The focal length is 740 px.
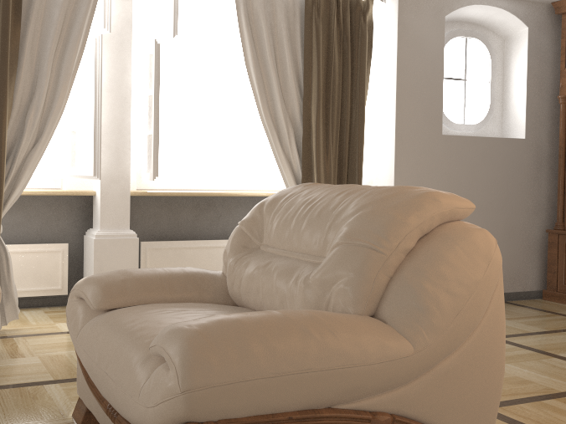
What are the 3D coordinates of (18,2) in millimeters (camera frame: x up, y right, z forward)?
(1189, -1499, 4134)

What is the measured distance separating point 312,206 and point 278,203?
0.26 meters

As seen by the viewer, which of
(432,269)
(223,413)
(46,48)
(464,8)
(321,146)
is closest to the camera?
(223,413)

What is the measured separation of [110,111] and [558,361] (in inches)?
121

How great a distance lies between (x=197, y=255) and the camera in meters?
5.43

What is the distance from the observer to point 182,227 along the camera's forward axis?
5484 millimetres

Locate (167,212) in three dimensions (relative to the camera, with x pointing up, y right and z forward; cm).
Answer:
(-1, -85, 543)

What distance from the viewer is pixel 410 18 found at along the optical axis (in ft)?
17.2

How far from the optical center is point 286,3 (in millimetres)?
4978

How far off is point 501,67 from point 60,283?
3.75 meters

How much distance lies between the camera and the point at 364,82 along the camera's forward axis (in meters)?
5.17

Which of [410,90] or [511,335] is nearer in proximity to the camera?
[511,335]

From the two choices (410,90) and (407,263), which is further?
(410,90)

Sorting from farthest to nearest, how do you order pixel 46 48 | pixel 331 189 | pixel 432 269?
pixel 46 48, pixel 331 189, pixel 432 269

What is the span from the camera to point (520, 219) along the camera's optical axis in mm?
5792

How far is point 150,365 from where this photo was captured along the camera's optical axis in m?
1.95

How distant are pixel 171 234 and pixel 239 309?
296cm

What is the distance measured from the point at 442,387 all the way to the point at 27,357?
7.78 ft

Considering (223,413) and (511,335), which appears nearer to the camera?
(223,413)

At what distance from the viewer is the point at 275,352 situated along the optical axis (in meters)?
1.78

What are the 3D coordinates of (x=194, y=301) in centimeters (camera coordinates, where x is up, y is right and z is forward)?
(-32, -32, 268)

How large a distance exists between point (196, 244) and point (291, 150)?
102 cm

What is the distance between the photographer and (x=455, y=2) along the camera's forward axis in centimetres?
541
